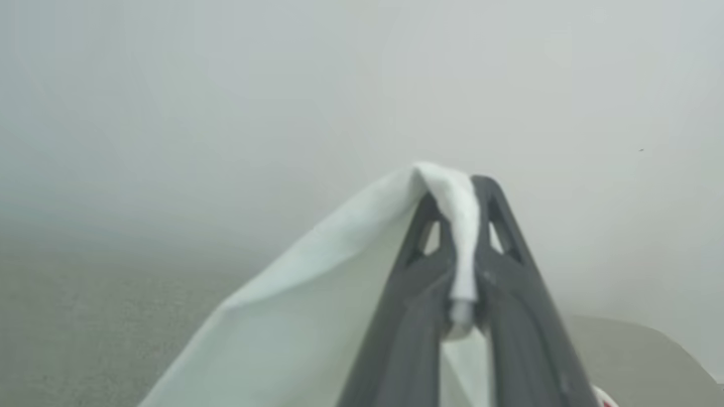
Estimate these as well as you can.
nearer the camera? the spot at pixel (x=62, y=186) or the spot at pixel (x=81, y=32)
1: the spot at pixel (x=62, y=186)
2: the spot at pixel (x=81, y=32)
2
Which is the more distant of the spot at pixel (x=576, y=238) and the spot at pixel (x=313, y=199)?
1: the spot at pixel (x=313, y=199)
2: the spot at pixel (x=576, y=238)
2
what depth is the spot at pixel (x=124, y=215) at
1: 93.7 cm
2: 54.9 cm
2
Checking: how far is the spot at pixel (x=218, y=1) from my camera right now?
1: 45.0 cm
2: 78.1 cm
1
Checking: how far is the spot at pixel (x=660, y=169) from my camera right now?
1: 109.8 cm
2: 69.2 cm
2
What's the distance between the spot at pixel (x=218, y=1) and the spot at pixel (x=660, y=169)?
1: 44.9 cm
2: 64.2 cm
2
